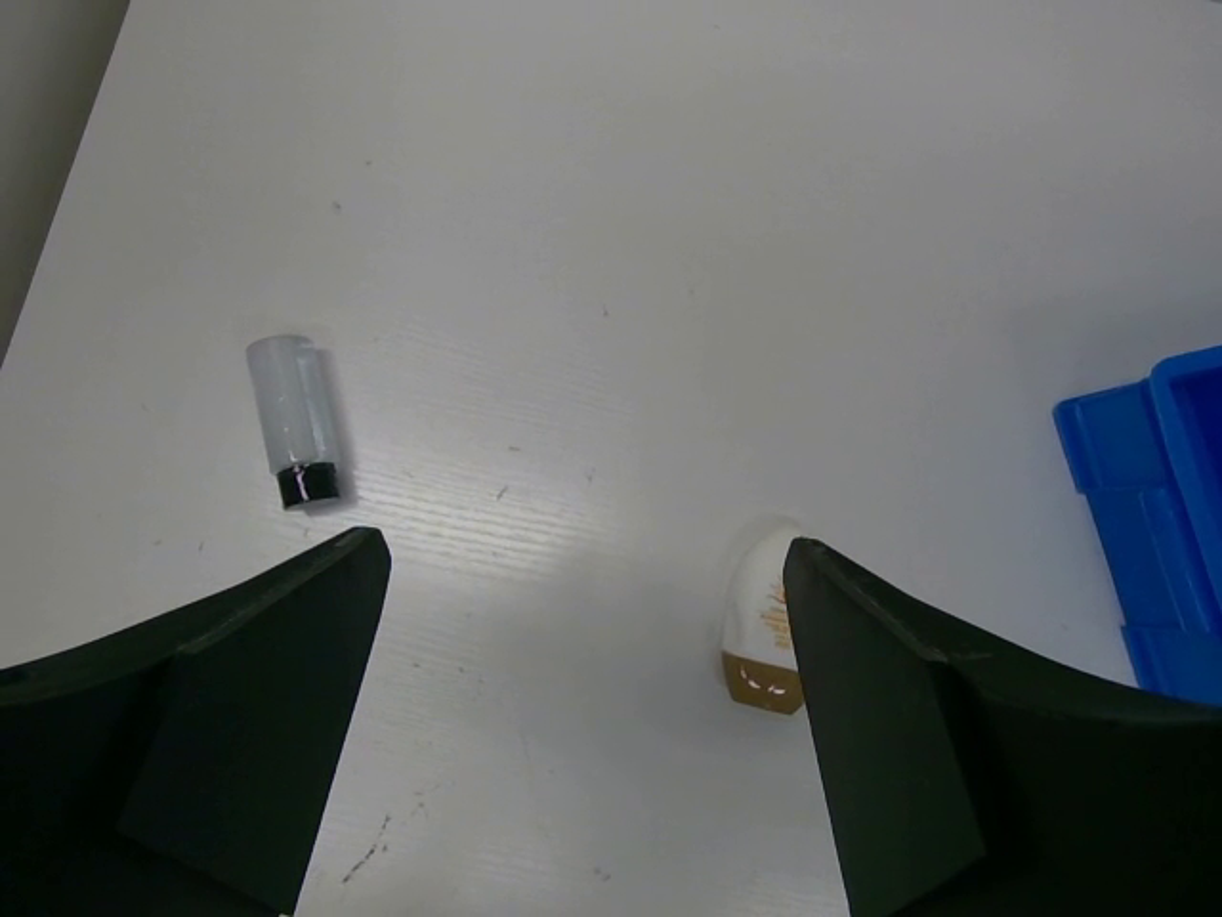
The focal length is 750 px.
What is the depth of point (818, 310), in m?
0.446
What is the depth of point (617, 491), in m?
0.425
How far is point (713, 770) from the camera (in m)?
0.407
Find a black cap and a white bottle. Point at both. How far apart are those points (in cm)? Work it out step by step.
Black cap: at (308, 486), depth ≈ 39.0 cm
White bottle: at (764, 623), depth ≈ 39.5 cm
Difference across the image ≈ 25.0 cm
Depth difference = 39.5 - 39.0 = 0.5 cm
Total distance = sqrt(difference across the image^2 + depth difference^2) = sqrt(25.0^2 + 0.5^2) = 25.0 cm
